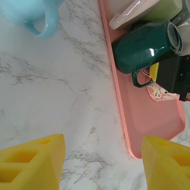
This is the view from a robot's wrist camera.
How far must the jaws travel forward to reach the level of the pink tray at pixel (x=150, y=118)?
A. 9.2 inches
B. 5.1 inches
A
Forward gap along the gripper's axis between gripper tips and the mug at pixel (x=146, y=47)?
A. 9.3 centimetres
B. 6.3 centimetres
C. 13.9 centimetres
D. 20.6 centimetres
D
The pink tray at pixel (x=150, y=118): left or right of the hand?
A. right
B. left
A
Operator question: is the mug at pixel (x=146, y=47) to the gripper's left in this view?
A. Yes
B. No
B
